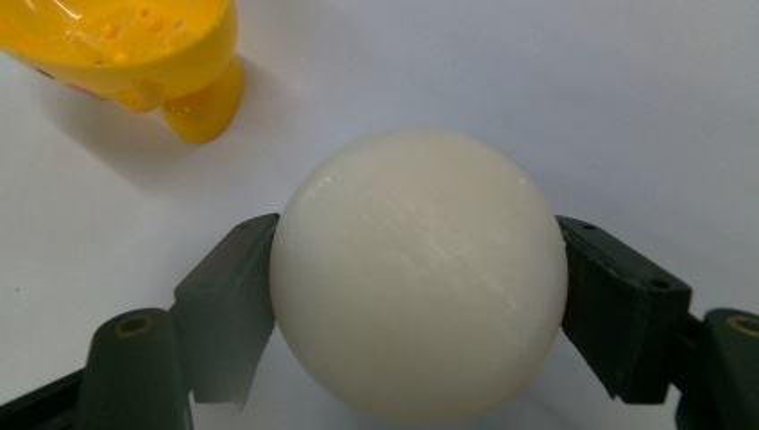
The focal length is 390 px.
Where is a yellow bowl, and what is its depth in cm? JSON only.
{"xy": [117, 65], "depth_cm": 12.1}
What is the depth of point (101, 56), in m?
0.169
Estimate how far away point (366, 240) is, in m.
0.075
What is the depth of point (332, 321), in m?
0.075
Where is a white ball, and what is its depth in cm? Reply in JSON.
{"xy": [419, 257], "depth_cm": 7.3}
